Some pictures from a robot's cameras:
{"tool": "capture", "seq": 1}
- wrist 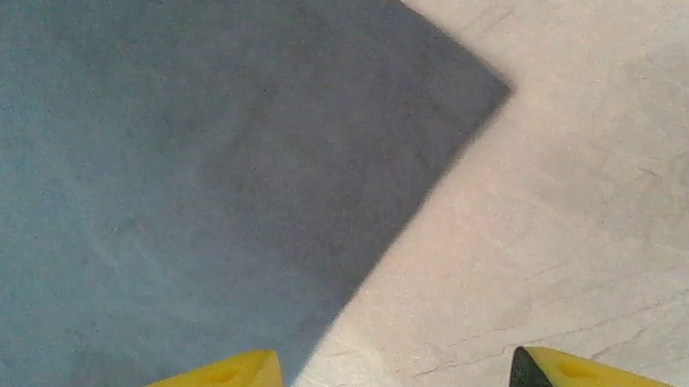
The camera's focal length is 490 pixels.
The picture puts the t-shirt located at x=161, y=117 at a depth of 28.2 cm.
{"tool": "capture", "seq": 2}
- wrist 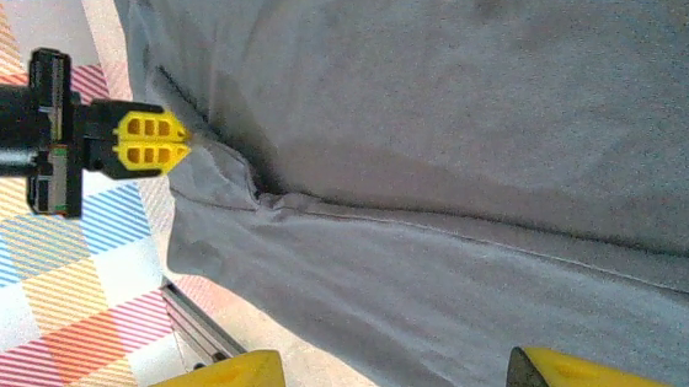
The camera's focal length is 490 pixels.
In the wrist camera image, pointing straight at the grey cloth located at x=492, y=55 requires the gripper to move up.
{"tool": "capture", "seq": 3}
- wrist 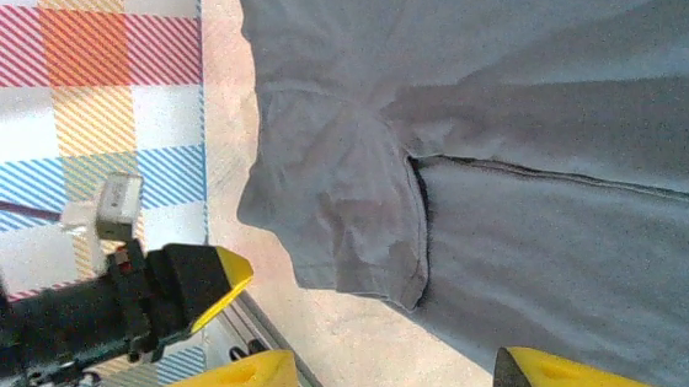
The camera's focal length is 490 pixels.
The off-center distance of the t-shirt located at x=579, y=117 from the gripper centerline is 8.3 cm to the right.
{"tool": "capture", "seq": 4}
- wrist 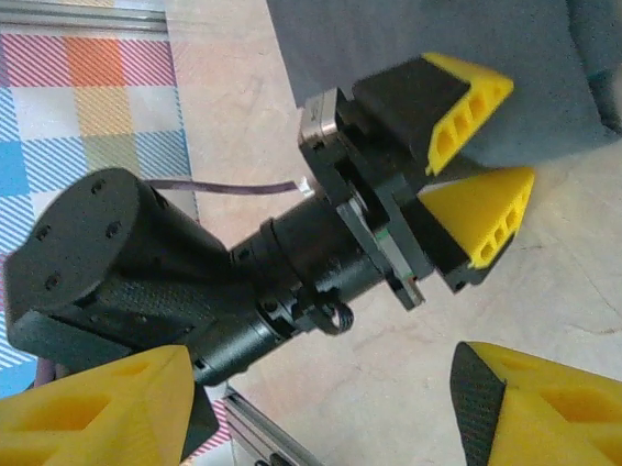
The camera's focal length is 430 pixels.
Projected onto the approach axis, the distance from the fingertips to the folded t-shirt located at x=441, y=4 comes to 22.0 cm.
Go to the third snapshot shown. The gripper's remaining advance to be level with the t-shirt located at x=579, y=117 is 14.1 cm.
